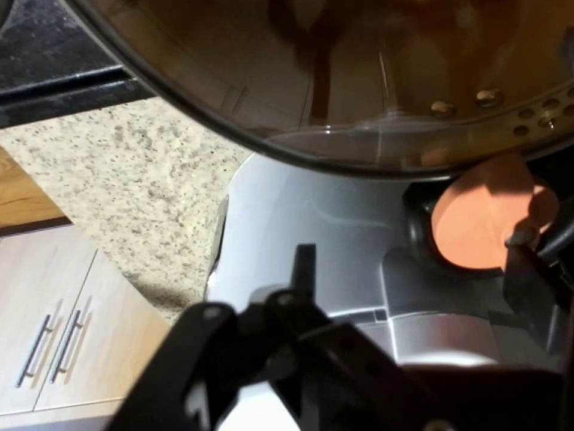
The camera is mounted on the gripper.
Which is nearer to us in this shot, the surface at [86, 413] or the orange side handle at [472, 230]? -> The orange side handle at [472, 230]
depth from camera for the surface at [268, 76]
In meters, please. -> 0.15 m
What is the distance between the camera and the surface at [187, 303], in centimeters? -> 59 cm
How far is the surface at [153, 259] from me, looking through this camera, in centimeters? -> 52 cm
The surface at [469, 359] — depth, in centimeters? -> 19 cm
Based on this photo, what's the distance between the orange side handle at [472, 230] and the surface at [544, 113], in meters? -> 0.05 m
